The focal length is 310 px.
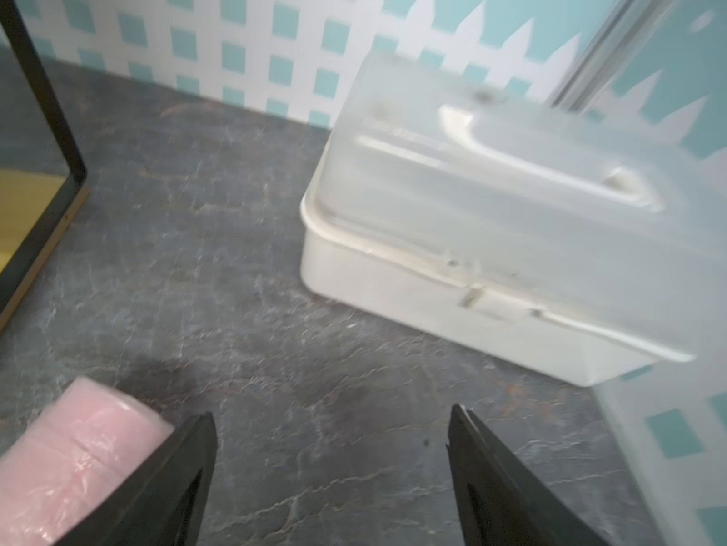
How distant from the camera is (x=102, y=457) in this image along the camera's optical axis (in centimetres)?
11.7

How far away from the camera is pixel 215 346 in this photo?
7.60 inches

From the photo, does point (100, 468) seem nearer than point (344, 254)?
Yes

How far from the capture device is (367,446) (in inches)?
7.43

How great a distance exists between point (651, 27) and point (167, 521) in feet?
1.693

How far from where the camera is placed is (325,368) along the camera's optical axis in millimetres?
208

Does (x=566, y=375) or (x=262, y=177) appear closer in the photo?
(x=566, y=375)

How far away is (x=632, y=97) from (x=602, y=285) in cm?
27.0

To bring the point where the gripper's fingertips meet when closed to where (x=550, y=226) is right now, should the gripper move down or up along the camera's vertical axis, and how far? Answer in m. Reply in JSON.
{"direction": "up", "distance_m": 0.071}

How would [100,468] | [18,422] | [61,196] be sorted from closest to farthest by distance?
[100,468] → [18,422] → [61,196]

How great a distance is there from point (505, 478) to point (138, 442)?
0.478ft

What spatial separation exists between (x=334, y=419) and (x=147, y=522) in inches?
5.57

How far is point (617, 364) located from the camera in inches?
9.51

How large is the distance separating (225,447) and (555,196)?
21.6 cm

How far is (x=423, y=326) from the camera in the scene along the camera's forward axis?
0.797ft

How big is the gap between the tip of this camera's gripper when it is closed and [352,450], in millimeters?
102

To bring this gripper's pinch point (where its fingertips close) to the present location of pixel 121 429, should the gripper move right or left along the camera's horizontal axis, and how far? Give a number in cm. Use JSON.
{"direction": "left", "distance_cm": 9.7}

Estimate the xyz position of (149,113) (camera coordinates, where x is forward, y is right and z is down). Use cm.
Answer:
(32.1, -24.9, -17.3)

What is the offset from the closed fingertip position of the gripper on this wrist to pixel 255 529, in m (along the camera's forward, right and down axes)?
(0.051, -0.043, 0.069)

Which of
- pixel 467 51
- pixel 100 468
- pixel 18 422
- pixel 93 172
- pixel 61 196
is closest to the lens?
pixel 100 468

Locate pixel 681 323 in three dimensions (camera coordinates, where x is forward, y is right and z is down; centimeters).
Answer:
(21.4, 19.3, 2.8)

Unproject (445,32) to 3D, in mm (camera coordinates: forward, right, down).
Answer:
(373, 96, -268)

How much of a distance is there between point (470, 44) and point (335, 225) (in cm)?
33.5

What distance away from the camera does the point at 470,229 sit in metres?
0.180

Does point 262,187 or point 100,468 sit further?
point 262,187

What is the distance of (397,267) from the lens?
0.195 m

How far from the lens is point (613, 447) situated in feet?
0.824
